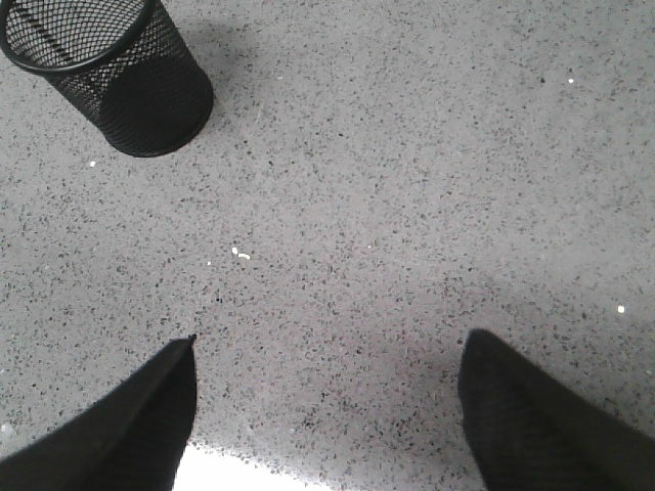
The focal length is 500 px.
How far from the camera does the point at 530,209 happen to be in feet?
0.970

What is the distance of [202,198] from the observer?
1.072ft

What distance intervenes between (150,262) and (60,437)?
25.2 centimetres

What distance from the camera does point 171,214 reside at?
12.83 inches

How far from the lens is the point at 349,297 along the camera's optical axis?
0.292 meters

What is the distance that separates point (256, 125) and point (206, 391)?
17.4 cm

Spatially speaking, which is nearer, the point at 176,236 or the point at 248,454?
the point at 248,454

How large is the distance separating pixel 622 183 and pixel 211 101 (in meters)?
0.265

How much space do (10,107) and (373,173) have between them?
0.275 meters

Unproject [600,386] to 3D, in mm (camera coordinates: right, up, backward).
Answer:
(138, -78, -259)

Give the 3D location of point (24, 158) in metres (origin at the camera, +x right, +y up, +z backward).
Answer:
(-0.216, 0.054, -0.356)

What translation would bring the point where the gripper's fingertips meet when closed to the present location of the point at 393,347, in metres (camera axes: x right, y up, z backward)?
(0.034, -0.031, -0.162)

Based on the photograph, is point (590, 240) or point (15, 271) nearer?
point (590, 240)

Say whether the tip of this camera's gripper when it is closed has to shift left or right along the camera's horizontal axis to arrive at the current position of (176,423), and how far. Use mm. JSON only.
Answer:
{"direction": "left", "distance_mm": 31}

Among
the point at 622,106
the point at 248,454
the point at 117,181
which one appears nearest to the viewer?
the point at 248,454

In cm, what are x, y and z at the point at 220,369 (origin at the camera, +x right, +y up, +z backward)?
(-6.3, -7.7, -28.7)

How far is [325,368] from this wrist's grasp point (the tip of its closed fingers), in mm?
168

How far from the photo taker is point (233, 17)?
0.376 meters

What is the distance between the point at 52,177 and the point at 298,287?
7.58 inches

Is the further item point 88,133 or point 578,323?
point 88,133

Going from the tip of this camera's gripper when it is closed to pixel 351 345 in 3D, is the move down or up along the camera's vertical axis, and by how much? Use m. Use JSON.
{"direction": "down", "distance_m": 0.030}

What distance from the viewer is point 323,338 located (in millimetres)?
286

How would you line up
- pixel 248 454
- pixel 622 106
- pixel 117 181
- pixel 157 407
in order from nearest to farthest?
pixel 157 407
pixel 248 454
pixel 622 106
pixel 117 181

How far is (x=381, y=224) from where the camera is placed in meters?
0.305

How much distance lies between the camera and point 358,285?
0.294m

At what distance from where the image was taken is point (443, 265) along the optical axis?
0.291 m

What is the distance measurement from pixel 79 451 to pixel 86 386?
0.836ft
